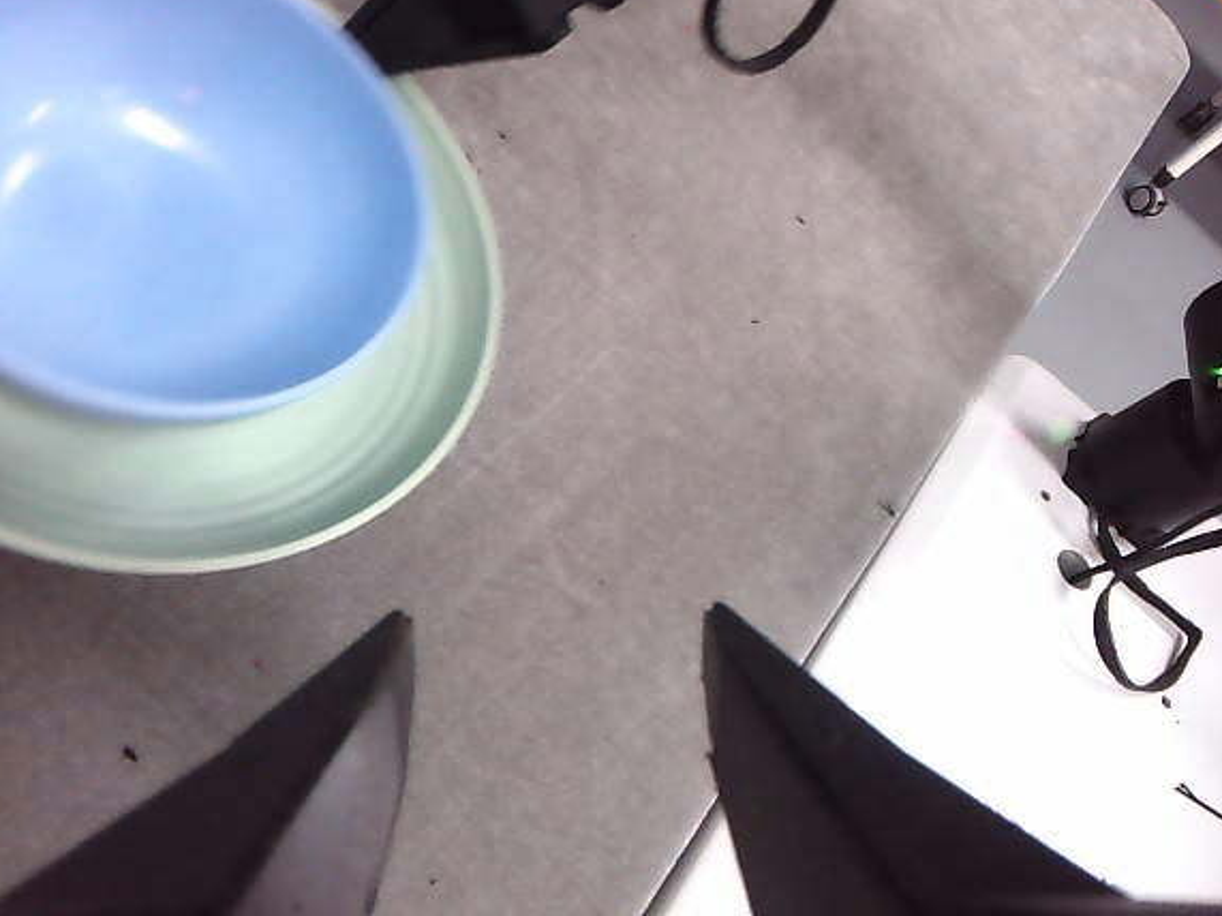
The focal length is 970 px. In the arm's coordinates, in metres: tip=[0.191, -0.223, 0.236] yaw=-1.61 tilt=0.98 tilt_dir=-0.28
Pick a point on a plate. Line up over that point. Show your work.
Plate: pixel (270, 491)
Going straight down, the gripper lands at: (336, 873)
Gap right in the picture ≈ -0.039 m
Gap up in the picture ≈ 0.090 m
Picture right, in the arm's axes = (cos(yaw), sin(yaw)) = (cos(-1.61), sin(-1.61)) = (-0.039, -0.999)
Picture up, in the arm's axes = (-sin(yaw), cos(yaw)) = (0.999, -0.039)
Move = gap right × picture right + gap up × picture up = -0.039 × (-0.039, -0.999) + 0.090 × (0.999, -0.039) = (0.091, 0.035) m
Goal = tip + move = (0.191, -0.223) + (0.091, 0.035) = (0.282, -0.188) m
Length of the move = √(0.091² + 0.035²) = 0.097 m
Lined up before moving (within 0.02 m)? 0.097 ≥ 0.02, so no
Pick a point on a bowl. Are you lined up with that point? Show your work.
Bowl: pixel (129, 155)
Going straight down, the gripper lands at: (336, 873)
Gap right in the picture ≈ -0.093 m
Gap up in the picture ≈ 0.175 m
Picture right, in the arm's axes = (cos(yaw), sin(yaw)) = (cos(-1.61), sin(-1.61)) = (-0.039, -0.999)
Picture up, in the arm's axes = (-sin(yaw), cos(yaw)) = (0.999, -0.039)
Move = gap right × picture right + gap up × picture up = -0.093 × (-0.039, -0.999) + 0.175 × (0.999, -0.039) = (0.178, 0.086) m
Goal = tip + move = (0.191, -0.223) + (0.178, 0.086) = (0.369, -0.137) m
Length of the move = √(0.178² + 0.086²) = 0.198 m
Lined up (within 0.02 m)? 0.198 ≥ 0.02, so no
